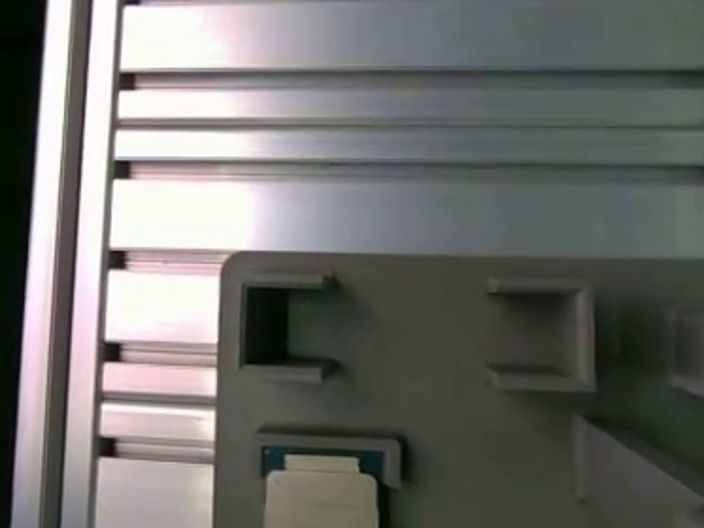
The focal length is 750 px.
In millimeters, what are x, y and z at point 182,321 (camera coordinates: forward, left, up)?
(313, 72, -24)

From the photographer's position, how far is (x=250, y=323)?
10.83 inches

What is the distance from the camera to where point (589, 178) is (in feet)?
1.001

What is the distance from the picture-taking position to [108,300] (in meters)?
0.315

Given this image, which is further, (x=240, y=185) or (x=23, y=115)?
(x=23, y=115)

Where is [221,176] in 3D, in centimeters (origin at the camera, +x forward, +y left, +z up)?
(31.6, 5.6, 3.8)

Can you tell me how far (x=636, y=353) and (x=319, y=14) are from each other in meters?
0.187

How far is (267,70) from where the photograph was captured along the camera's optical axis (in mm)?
312

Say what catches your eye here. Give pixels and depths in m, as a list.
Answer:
- cpu (319, 527): 0.288 m

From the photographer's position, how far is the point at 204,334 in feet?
1.022

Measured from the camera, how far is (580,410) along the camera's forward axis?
298 mm

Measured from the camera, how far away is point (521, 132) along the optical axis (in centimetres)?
30.7

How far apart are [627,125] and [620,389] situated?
0.343 feet

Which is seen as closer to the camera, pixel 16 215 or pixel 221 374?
pixel 221 374

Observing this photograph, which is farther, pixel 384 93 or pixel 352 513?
pixel 384 93

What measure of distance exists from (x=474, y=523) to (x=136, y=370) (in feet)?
0.488

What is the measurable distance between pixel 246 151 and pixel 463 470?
155 mm

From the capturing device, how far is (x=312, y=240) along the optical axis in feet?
1.014
